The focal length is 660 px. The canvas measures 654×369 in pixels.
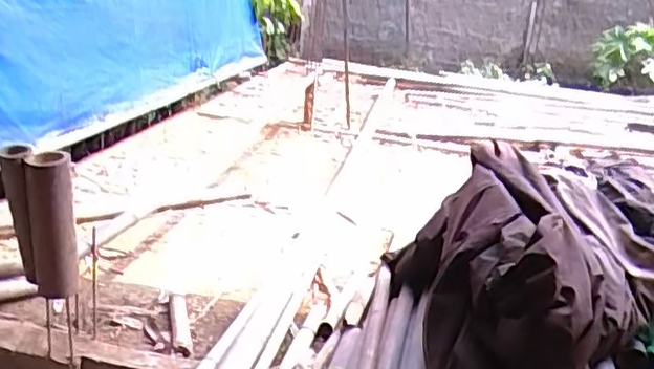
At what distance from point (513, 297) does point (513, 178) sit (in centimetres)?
38.9

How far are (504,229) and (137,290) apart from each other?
132.8 centimetres

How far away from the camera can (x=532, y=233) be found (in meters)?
1.538

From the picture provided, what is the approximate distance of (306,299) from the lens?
240.2 cm

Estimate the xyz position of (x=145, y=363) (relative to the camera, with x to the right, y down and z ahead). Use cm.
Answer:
(-52.7, 51.8, 192.4)

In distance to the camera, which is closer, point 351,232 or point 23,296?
point 23,296

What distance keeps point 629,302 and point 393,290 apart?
1.029 m

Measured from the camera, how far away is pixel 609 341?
1.471m

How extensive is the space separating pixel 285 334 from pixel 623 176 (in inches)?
48.73

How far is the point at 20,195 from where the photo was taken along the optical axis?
5.386 feet

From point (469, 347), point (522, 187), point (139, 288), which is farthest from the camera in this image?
point (139, 288)

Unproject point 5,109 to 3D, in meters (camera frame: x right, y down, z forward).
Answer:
(-1.257, -0.293, 2.596)

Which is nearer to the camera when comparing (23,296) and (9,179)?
(9,179)

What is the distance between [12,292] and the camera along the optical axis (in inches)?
82.36

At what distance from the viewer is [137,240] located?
8.536ft

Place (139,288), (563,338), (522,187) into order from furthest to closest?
1. (139,288)
2. (522,187)
3. (563,338)

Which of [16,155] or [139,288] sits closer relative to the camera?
[16,155]

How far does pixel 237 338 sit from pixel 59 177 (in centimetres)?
78.2

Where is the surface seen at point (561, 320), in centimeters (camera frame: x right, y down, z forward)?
(50.3, 29.1, 142.4)

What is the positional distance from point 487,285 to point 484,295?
0.023 metres

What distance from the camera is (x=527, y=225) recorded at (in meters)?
1.548

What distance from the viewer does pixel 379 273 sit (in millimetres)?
2539

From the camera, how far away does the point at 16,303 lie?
6.862 ft
